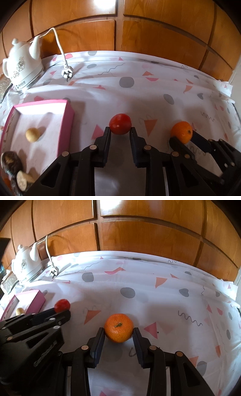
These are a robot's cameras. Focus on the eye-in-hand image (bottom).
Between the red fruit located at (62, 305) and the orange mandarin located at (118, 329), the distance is 4.1 in.
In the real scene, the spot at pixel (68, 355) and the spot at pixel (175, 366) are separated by 3.7 in, point to point.
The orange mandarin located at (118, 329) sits 4.2 in from the camera.
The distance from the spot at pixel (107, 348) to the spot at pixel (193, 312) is 7.3 in.
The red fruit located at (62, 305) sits 5.4 in from the camera.
